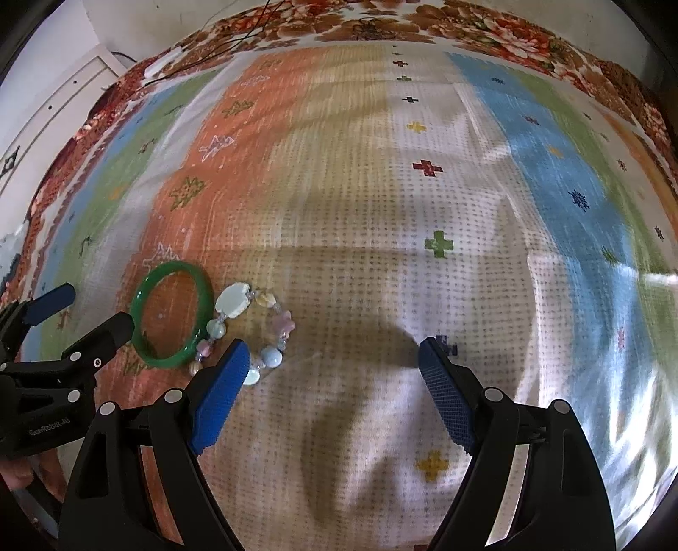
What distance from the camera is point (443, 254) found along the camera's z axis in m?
0.13

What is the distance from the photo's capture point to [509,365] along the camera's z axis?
4.01 inches

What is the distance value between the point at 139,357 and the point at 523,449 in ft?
0.77

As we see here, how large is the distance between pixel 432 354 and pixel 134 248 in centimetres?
23.0

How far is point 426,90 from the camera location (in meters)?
0.21

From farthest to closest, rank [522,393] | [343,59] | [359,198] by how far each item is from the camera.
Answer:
[343,59] > [359,198] > [522,393]

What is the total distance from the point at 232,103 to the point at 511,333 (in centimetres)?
35.1

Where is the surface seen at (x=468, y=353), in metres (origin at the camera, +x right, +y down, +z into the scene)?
(0.062, 0.036, 0.109)

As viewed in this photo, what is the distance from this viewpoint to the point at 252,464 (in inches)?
3.95

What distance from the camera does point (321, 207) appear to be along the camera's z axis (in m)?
0.15

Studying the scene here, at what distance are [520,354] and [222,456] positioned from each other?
0.16m

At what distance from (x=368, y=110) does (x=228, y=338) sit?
8.38 inches

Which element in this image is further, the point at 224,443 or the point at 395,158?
the point at 395,158

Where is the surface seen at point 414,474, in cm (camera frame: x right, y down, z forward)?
(3.5, 9.0, 9.0)

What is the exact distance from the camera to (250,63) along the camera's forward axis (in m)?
0.31

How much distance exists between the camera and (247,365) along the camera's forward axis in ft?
0.36

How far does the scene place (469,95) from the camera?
0.674ft

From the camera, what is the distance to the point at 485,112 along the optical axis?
0.19m

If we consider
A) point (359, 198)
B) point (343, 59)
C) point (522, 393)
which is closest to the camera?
point (522, 393)

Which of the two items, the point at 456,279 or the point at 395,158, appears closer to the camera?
the point at 456,279

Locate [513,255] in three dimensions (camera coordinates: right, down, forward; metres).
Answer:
(0.100, -0.012, 0.124)

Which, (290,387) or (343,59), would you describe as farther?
(343,59)

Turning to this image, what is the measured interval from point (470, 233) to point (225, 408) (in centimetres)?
14.8
